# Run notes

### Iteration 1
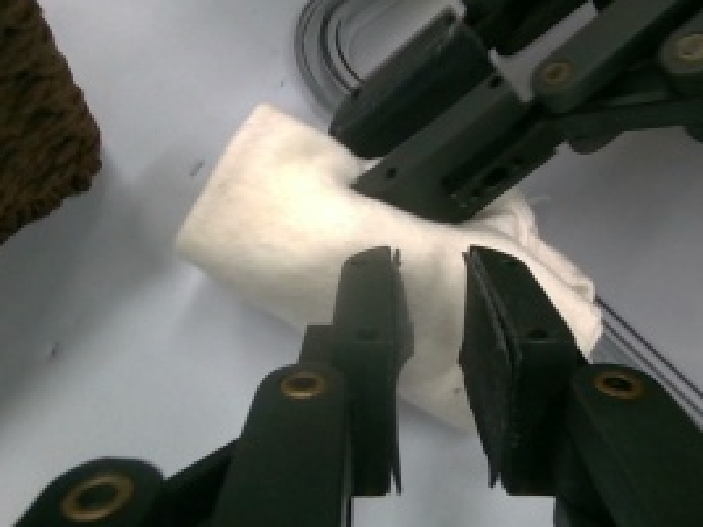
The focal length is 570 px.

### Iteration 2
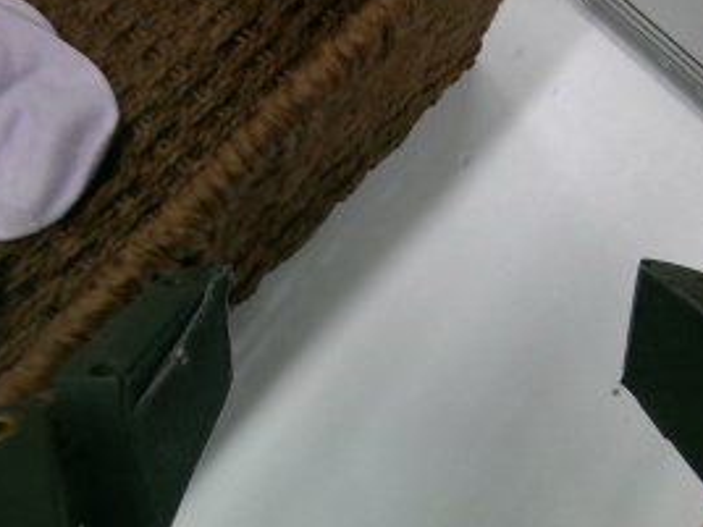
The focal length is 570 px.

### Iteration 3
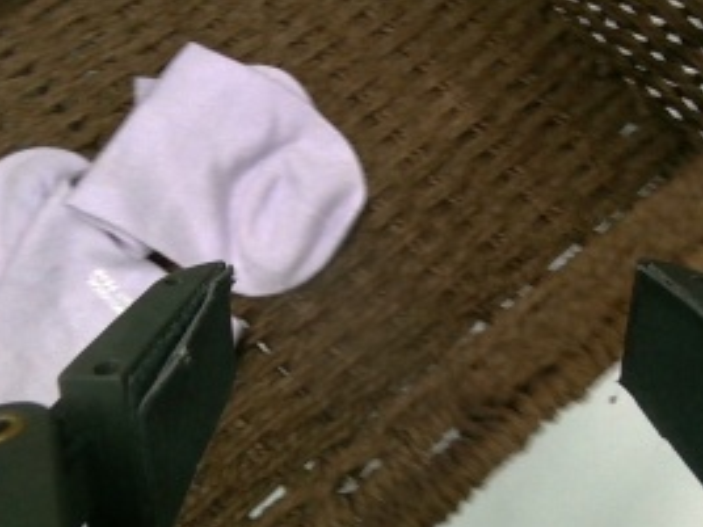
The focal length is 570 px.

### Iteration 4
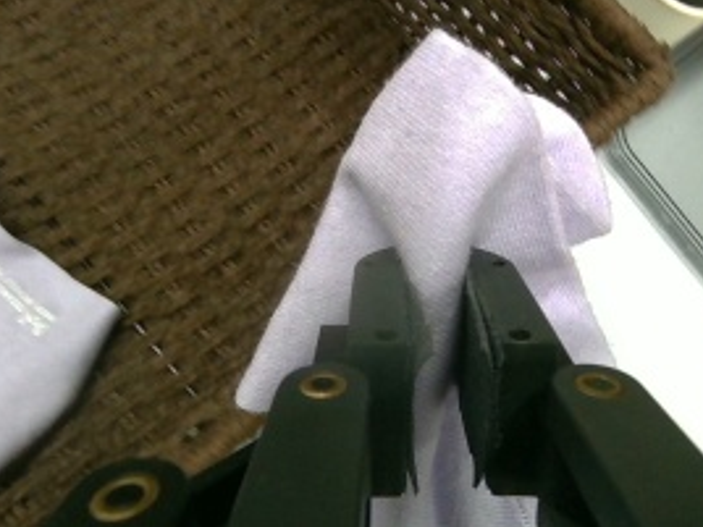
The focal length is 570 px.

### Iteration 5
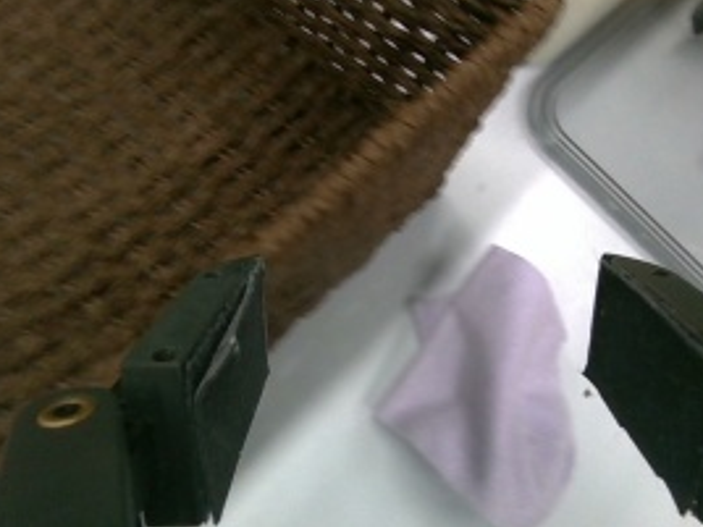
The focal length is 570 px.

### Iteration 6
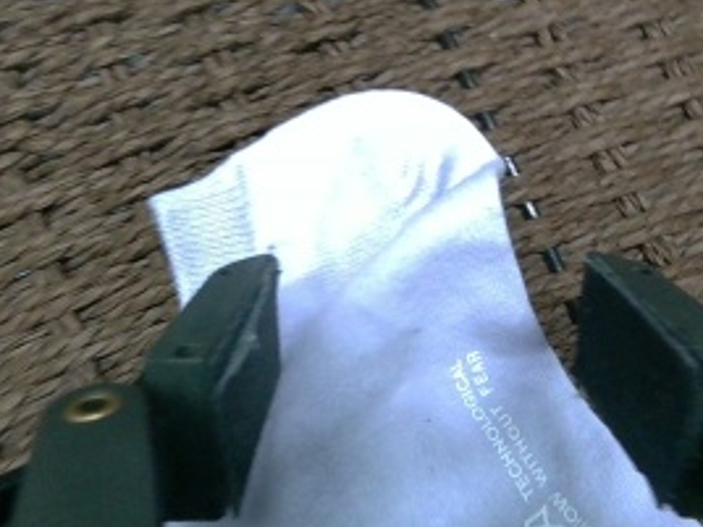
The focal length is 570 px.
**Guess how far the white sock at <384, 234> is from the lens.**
11.5 centimetres

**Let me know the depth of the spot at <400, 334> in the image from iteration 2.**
21.4 centimetres

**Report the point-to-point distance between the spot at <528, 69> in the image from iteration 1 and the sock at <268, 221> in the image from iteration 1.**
11.7 centimetres

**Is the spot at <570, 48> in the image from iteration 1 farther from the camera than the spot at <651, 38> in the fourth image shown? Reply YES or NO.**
NO

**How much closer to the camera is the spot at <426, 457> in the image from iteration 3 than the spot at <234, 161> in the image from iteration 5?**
12.4 centimetres

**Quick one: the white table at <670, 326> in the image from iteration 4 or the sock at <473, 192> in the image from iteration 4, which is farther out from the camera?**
The white table

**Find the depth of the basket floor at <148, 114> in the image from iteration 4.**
27.3 centimetres

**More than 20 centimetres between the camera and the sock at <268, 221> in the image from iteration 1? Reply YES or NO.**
NO

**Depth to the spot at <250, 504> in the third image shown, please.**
20.9 centimetres

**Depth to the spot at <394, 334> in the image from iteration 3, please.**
22.1 centimetres

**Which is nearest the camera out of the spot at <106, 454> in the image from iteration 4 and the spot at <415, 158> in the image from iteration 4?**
The spot at <415, 158> in the image from iteration 4

